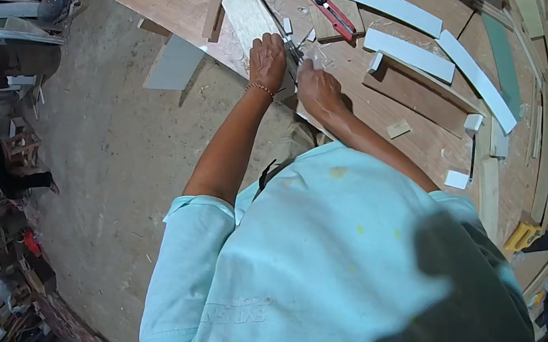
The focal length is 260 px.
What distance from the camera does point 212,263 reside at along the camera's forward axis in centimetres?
22.1

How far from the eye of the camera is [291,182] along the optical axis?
319 mm

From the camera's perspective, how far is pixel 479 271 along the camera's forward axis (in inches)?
6.06

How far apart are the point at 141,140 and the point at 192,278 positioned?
151.5cm

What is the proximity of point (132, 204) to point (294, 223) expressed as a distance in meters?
1.660

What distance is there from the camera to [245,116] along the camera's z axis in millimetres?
355

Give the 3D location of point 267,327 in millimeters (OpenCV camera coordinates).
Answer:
(-7, 117, 164)

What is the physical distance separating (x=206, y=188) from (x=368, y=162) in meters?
0.205

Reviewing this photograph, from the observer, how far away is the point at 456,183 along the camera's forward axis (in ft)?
1.529

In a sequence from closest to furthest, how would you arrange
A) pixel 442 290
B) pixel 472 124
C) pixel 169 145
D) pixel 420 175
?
pixel 442 290 < pixel 420 175 < pixel 472 124 < pixel 169 145

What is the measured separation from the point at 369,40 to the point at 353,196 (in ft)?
1.134

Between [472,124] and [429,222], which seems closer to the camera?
[429,222]

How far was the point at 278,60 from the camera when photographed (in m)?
0.416

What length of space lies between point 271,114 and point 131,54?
1058 mm

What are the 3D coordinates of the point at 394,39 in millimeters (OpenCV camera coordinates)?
(240, -269, 425)

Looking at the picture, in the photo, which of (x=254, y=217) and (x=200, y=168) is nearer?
(x=254, y=217)

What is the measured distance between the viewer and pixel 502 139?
39.4 cm

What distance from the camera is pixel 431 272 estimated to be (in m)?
0.173

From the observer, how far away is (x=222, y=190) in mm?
306

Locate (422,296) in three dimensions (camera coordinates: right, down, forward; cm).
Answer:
(11.7, 10.2, 16.0)

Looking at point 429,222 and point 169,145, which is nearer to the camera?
point 429,222

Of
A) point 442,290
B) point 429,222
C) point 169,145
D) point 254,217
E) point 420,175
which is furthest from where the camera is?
point 169,145

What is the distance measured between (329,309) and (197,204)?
17.4cm
